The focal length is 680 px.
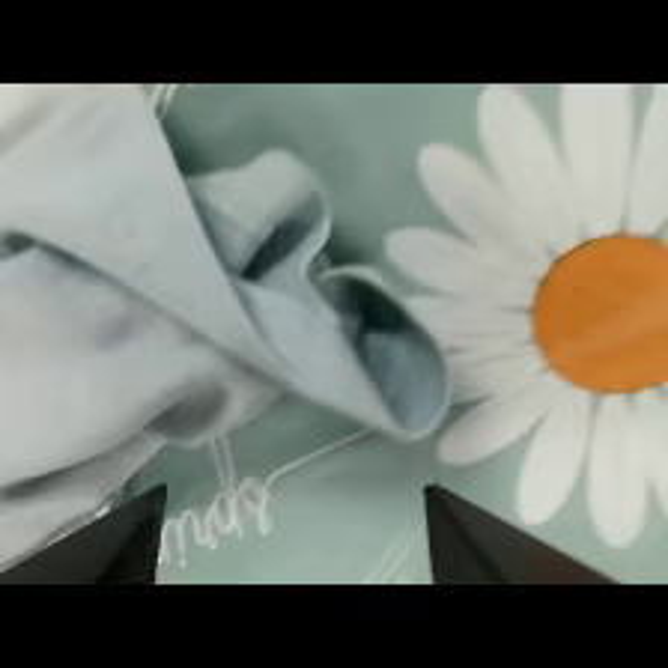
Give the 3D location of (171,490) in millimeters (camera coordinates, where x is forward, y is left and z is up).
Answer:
(279, 48, -49)

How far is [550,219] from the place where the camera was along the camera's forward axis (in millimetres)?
178

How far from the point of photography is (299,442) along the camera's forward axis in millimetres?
240

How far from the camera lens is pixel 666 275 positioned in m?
0.166

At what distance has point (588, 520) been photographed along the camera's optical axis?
7.88 inches

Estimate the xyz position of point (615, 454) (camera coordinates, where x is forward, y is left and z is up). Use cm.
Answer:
(19.0, -9.0, -2.3)

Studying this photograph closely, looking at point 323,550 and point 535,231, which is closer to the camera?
point 535,231

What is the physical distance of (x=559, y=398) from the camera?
19.1 centimetres

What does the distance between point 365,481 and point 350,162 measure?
0.104 meters

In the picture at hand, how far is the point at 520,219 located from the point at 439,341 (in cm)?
4.2

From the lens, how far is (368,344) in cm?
21.3

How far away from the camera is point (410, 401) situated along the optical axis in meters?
0.204

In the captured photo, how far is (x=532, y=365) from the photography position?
0.628 ft

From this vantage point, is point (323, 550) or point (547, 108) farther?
point (323, 550)

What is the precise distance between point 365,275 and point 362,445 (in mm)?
58

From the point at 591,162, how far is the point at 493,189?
24 millimetres

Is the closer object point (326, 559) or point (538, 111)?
point (538, 111)

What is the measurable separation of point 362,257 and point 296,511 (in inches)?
3.88

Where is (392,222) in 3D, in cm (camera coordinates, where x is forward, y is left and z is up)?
(19.8, -3.0, 4.3)

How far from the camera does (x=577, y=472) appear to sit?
0.197 metres
